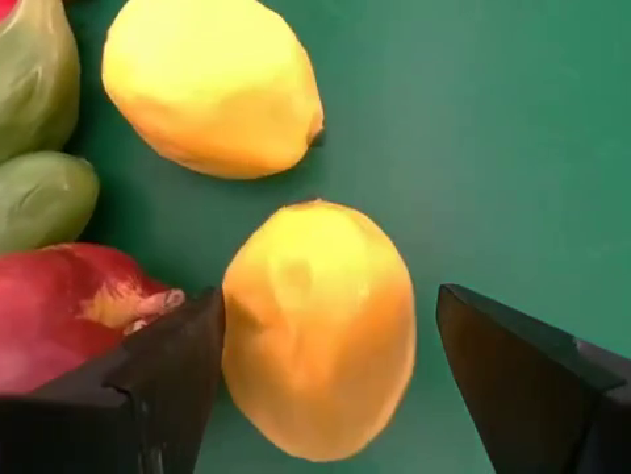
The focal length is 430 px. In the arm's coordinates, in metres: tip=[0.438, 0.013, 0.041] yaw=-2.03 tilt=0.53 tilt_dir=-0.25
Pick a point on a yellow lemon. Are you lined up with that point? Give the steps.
Yellow lemon: at (320, 327)
Going straight down, the gripper lands at: (324, 310)
Offset right in the image ≈ -0.001 m
Offset up in the image ≈ -0.005 m
Image right, in the arm's axes = (cos(yaw), sin(yaw)) = (cos(-2.03), sin(-2.03)) = (-0.443, -0.896)
Image up, in the arm's axes = (-sin(yaw), cos(yaw)) = (0.896, -0.443)
Move = offset right × image right + offset up × image up = -0.001 × (-0.443, -0.896) + (-0.005) × (0.896, -0.443) = (-0.004, 0.003) m
Target = tip + move = (0.438, 0.013) + (-0.004, 0.003) = (0.434, 0.016) m
Length of the move = √((-0.004)² + 0.003²) = 0.005 m
Lined up (within 0.02 m)? 0.005 < 0.02, so yes
